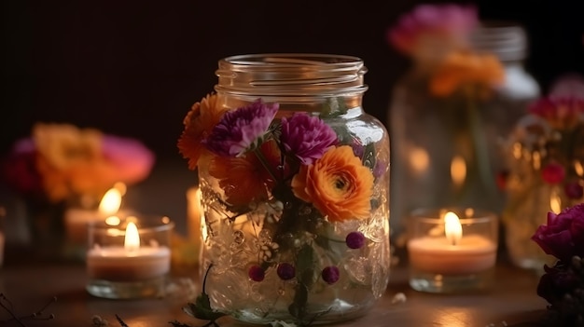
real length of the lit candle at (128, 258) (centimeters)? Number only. 4.7
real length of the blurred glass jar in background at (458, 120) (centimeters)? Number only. 15.2
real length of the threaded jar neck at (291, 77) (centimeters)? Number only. 7.5
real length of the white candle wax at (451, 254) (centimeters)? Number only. 4.9
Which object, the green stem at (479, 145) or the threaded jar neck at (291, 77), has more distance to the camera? green stem
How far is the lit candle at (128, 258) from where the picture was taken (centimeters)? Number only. 89.2
